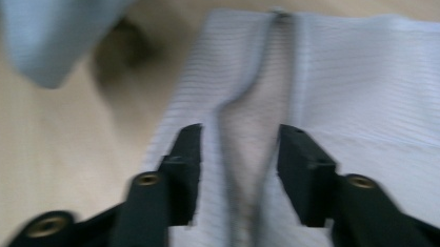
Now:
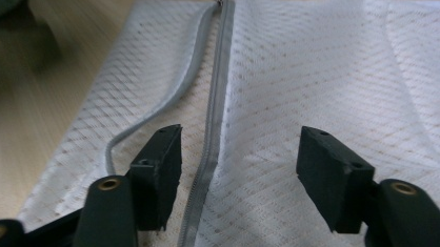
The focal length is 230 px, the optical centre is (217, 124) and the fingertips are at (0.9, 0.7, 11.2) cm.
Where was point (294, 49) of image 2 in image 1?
[340, 56]
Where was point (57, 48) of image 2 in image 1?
[149, 45]
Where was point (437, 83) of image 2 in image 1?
out of view
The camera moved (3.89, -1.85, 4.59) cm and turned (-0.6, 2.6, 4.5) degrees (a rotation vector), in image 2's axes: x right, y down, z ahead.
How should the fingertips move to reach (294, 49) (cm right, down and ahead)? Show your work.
In image 1: (340, 56)
Lens distortion: small
Without the rotation = (340, 56) rotated by (0.6, -2.6, -4.5) degrees = (322, 46)
Shift in x = 322 - 294 = 28 px
Pixels from centre = 322 - 217 = 105 px
Depth = (focal length · move right - pixels from centre · move ahead) / shift = (230 · 3.89 - 105 · 4.59) / 28 = (894.7 - 481.95) / 28 = 412.75 / 28 = 14.7 cm
Right of the camera = (x - centre x) · depth / focal length = (294 - 217) · 14.7 / 230 = 4.9 cm
Down from the camera = (y - centre y) · depth / focal length = (49 - 124) · 14.7 / 230 = -4.8 cm
Offset = (right, down, depth) - fingertips = (4.9, -4.8, 14.7) - (0.9, 0.7, 11.2) = (4.0, -5.5, 3.5) cm
Would the fingertips close on that exact spot? no
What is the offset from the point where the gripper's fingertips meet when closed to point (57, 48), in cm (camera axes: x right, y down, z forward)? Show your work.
In image 1: (149, 45)
Lens distortion: small
Without the rotation = (149, 45) rotated by (0.6, -2.6, -4.5) degrees = (131, 47)
Shift in x = 131 - 57 = 74 px
Pixels from centre = 131 - 217 = -86 px
Depth = (focal length · move right - pixels from centre · move ahead) / shift = (230 · 3.89 - (-86) · 4.59) / 74 = (894.7 - (-394.74)) / 74 = 1289.44 / 74 = 17.4 cm
Right of the camera ≈ -12.3 cm
Down from the camera ≈ -5.8 cm
Offset = (right, down, depth) - fingertips = (-12.3, -5.8, 17.4) - (0.9, 0.7, 11.2) = (-13.2, -6.5, 6.2) cm
Would the fingertips close on that exact spot? no
